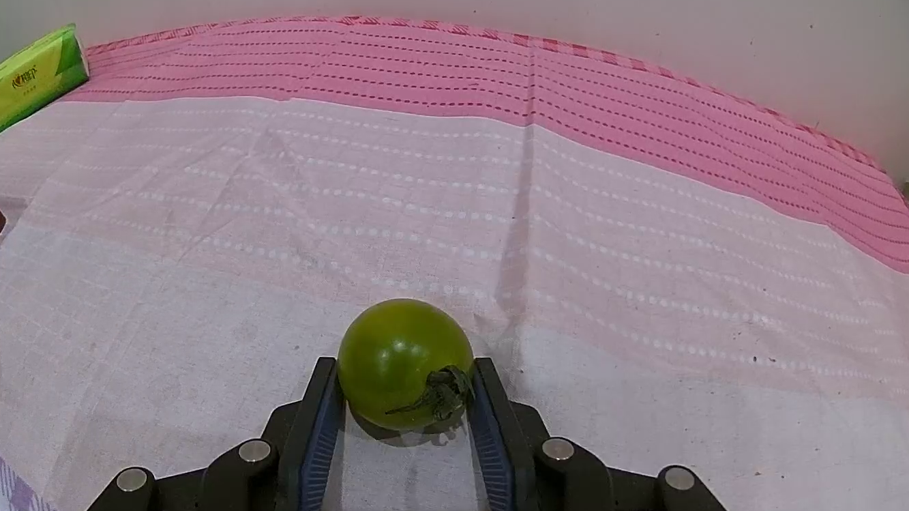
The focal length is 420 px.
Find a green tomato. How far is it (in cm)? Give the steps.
Position in the image: (406, 358)
Opposite edges: (337, 364), (472, 364)
Span in pixels = 472 - 337 = 135 px
True span ≈ 3.5 cm
Depth = focal length × true span / span in pixels = 420 × 3.5 / 135 = 10.9 cm
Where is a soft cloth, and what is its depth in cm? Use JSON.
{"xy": [702, 284], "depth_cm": 14.9}
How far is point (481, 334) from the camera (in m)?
0.136
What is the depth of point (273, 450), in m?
0.077
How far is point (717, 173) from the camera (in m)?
0.203
